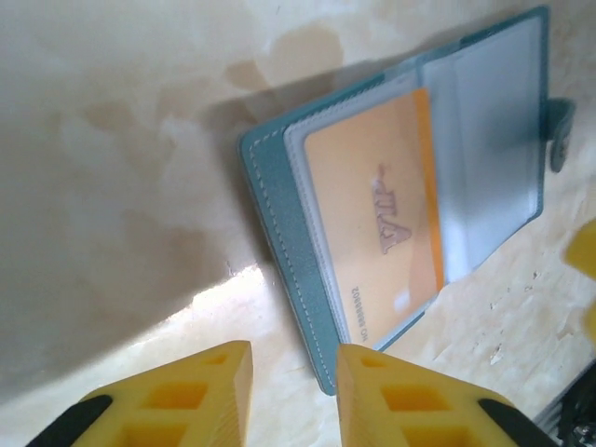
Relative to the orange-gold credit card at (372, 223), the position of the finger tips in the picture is lower.
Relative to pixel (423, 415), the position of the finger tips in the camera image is higher.
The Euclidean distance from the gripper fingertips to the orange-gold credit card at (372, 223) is 5 centimeters.
